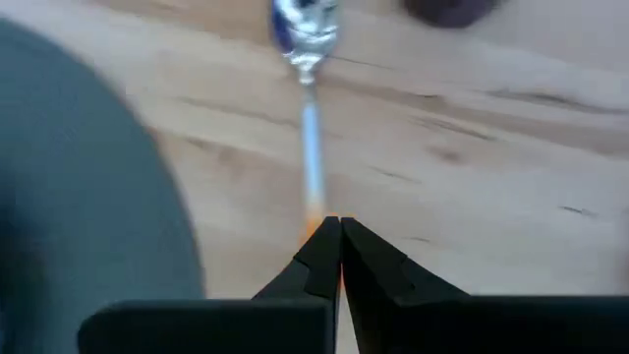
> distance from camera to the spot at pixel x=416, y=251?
Roughly 17.0 cm from the viewpoint.
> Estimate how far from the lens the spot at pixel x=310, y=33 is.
Close to 17.5 cm.
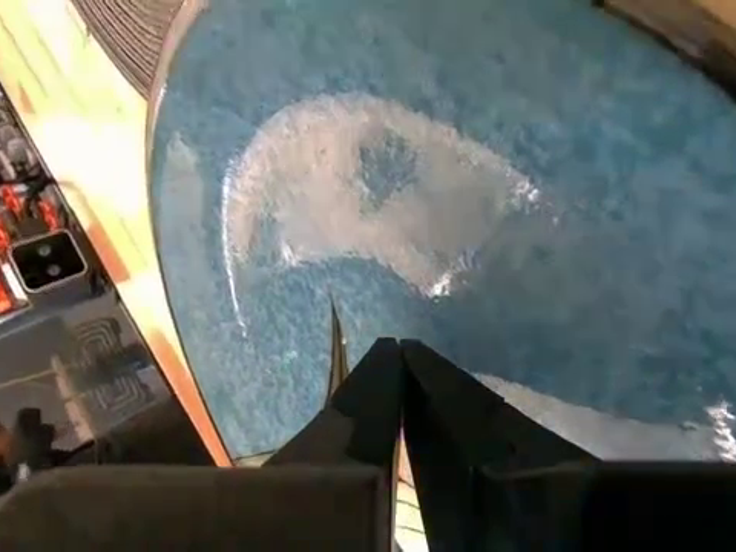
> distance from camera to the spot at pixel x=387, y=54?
Roughly 9.4 cm from the viewpoint.
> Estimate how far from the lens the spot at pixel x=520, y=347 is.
Close to 9.9 cm.
